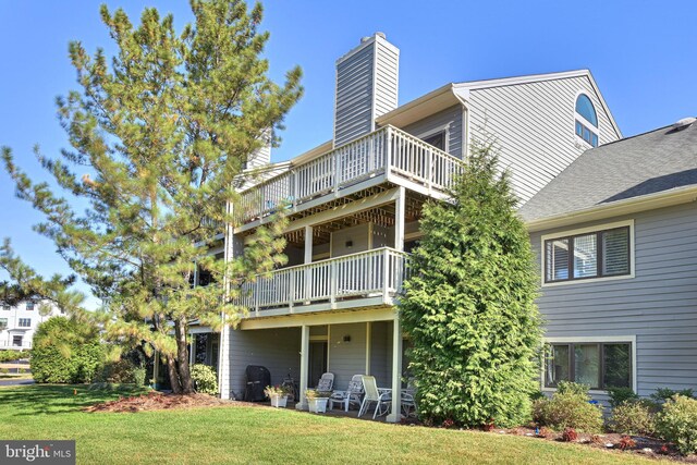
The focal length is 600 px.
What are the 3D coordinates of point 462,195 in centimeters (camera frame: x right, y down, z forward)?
(228, -74, 1198)

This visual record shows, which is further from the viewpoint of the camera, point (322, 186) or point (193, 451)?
point (322, 186)

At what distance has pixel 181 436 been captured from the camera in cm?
945

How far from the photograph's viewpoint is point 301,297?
14.4 meters

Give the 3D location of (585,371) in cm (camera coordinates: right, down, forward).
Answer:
(481, 283, 1213)

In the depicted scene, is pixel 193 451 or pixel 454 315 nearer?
pixel 193 451

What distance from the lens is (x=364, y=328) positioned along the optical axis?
50.3 ft

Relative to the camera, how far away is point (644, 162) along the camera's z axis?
45.7 feet

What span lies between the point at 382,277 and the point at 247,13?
808 cm

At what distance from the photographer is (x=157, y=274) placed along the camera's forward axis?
1341 centimetres

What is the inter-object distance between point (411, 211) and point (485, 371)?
5349 millimetres

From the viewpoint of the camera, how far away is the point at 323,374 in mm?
16500

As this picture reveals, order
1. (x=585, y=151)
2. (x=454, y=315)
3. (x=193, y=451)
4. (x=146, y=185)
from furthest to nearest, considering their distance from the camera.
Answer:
(x=585, y=151)
(x=146, y=185)
(x=454, y=315)
(x=193, y=451)

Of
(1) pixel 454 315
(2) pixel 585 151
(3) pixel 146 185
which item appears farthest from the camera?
(2) pixel 585 151

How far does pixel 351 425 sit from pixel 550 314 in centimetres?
515

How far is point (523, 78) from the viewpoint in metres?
16.3

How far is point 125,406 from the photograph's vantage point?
520 inches

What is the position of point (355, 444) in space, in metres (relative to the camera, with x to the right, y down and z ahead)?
(0.10, 3.07, 8.63)

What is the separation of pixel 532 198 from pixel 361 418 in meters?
7.31

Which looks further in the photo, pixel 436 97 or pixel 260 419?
pixel 436 97

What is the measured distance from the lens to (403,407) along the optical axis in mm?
13031

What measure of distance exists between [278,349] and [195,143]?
704cm

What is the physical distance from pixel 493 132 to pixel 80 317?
35.3 ft
